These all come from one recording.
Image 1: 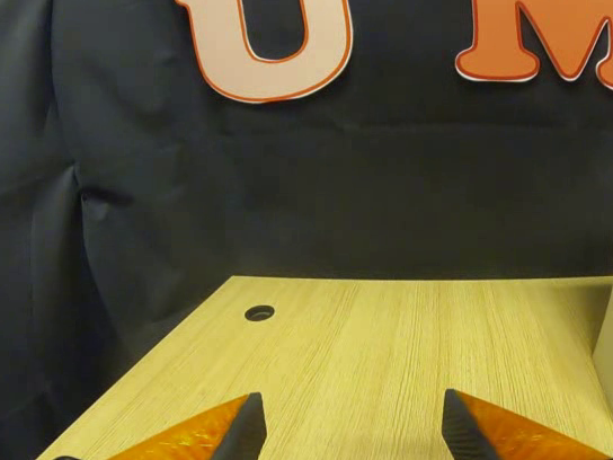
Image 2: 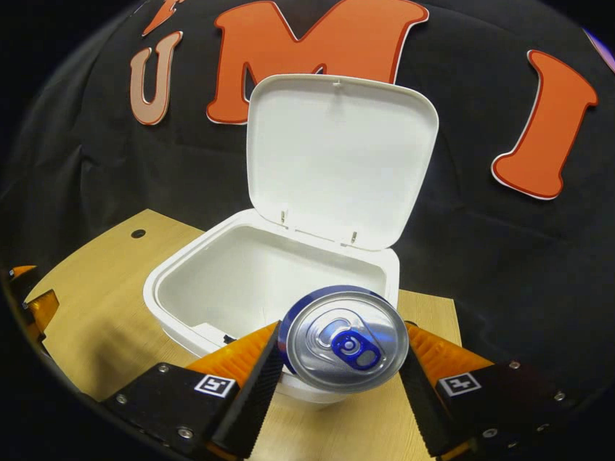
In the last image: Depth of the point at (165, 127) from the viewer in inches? Close to 17.4 inches.
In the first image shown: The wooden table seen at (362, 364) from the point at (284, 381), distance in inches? Just about 4.2 inches.
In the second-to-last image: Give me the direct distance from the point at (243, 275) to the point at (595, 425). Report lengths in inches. 25.3 inches or so.
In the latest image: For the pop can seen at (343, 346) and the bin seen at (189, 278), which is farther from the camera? The bin, I'd say.
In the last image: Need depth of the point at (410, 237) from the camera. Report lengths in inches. Looks like 16.4 inches.
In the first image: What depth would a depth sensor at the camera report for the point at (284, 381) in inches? Approximately 16.9 inches.
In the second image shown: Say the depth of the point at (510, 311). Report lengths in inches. It's about 14.8 inches away.
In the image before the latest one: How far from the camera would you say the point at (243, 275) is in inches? I'd say 27.4 inches.
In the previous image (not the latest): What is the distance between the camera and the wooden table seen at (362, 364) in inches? It's 17.3 inches away.
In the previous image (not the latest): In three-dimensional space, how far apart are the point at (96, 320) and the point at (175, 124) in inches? Straight line: 16.6 inches.
